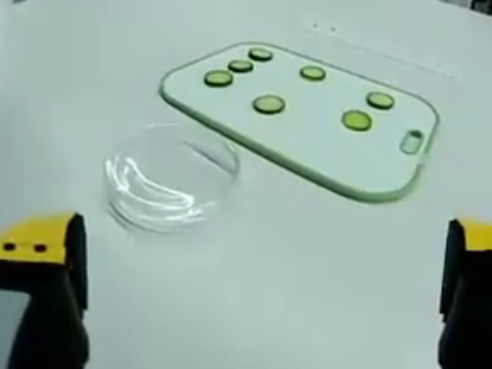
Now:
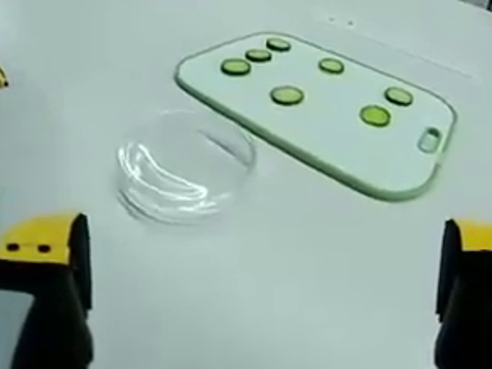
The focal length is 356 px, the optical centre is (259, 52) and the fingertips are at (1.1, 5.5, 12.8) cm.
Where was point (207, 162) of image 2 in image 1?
[193, 172]
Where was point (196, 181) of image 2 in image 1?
[183, 190]
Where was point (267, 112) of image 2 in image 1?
[249, 121]
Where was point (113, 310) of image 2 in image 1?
[107, 320]
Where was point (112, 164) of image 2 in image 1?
[100, 177]
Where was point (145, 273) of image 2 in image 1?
[136, 281]
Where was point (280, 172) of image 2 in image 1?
[264, 179]
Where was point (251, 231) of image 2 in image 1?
[237, 237]
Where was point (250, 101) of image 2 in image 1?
[232, 112]
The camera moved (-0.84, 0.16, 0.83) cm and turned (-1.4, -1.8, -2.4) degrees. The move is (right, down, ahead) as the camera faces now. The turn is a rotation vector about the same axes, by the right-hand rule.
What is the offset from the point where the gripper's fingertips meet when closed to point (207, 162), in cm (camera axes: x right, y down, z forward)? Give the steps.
Match in image 1: (193, 172)
Lens distortion: small
Corrected for the turn = (193, 172) rotated by (1.4, 1.8, 2.4) degrees = (200, 159)
Parallax in x = 200 - 207 = -7 px, too small to triangulate
Depth ≈ 27.0 cm
Right of the camera ≈ -4.1 cm
Down from the camera ≈ 8.8 cm
From the fingertips = (right, down, depth) - fingertips = (-4.1, 8.8, 27.0) - (1.1, 5.5, 12.8) = (-5.2, 3.3, 14.2) cm
Is that point where the fingertips would close? no
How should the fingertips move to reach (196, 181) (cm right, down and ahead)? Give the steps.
Match in image 1: (183, 190)
Lens distortion: too large to triangulate
Depth ≈ 25.0 cm
Right of the camera ≈ -4.7 cm
Down from the camera ≈ 9.6 cm
From the fingertips = (right, down, depth) - fingertips = (-4.7, 9.6, 25.0) - (1.1, 5.5, 12.8) = (-5.8, 4.1, 12.2) cm
Is that point where the fingertips would close? no
